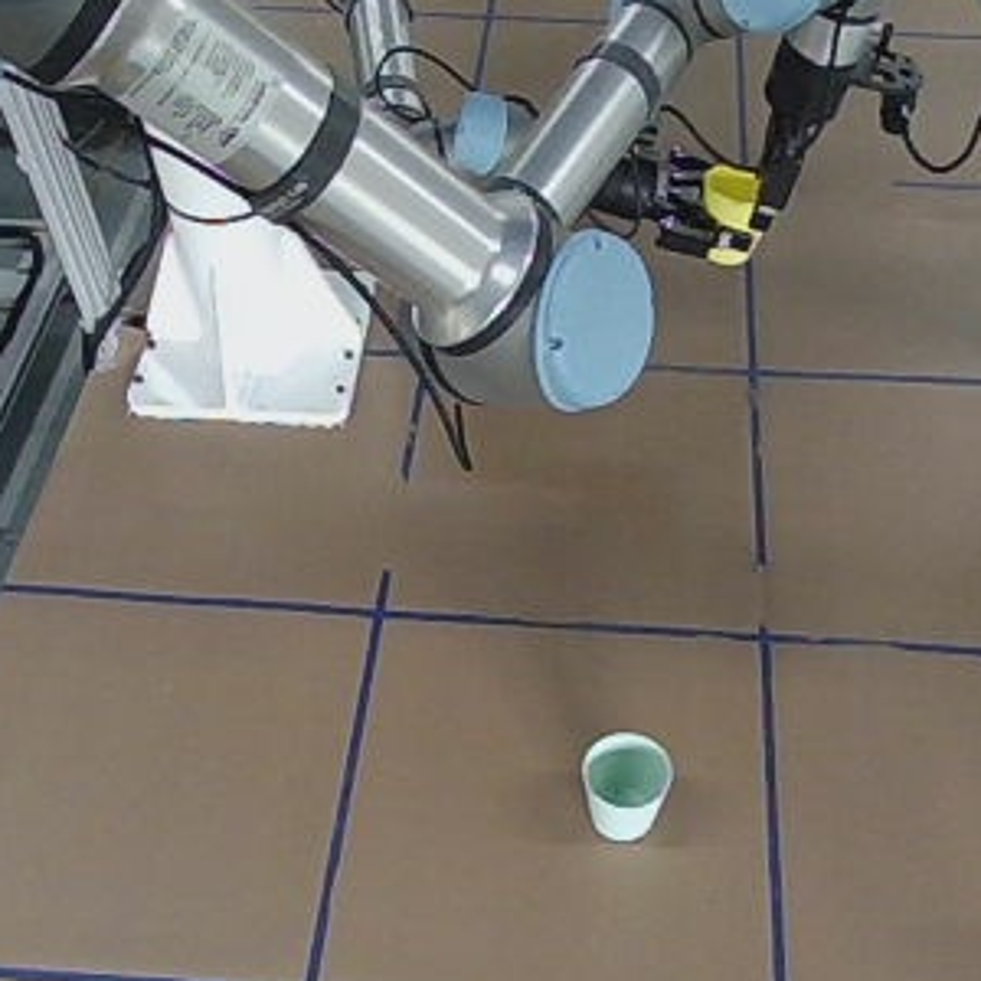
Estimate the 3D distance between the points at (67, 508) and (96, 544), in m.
0.070
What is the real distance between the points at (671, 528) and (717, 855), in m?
0.392
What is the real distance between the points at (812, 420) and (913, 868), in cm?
57.5
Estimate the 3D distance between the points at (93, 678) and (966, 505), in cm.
95.2
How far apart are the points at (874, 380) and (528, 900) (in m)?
0.790
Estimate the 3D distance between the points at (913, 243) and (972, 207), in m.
0.112
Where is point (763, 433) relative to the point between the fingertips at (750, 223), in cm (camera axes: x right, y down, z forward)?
3.3, 20.8, 9.9
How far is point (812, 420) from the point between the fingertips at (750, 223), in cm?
24.1
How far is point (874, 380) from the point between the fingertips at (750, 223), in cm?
26.9
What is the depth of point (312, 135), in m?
0.680
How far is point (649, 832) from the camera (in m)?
1.108
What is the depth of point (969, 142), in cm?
176.3
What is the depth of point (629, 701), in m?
1.192
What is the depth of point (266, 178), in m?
0.691
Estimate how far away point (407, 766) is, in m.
1.151
